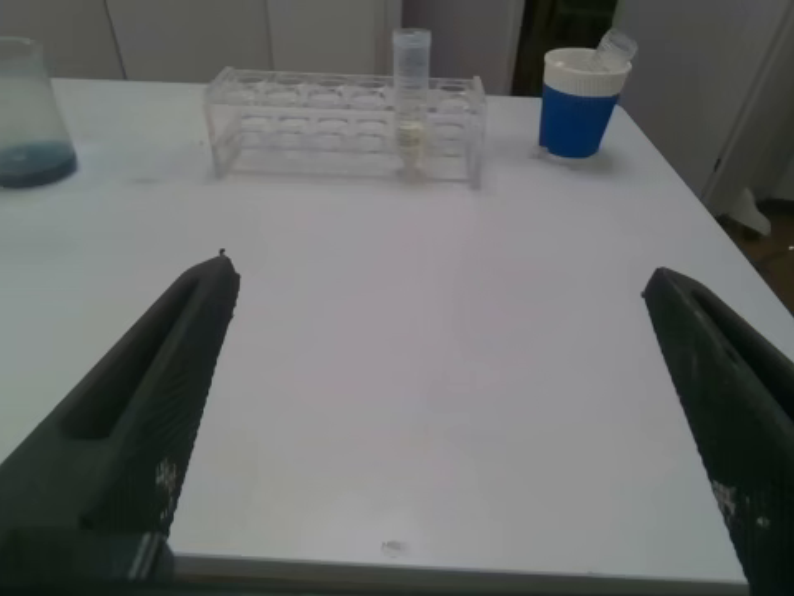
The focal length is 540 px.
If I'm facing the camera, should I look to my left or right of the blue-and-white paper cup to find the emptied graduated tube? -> right
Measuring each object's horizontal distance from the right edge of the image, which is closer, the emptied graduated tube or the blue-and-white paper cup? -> the blue-and-white paper cup
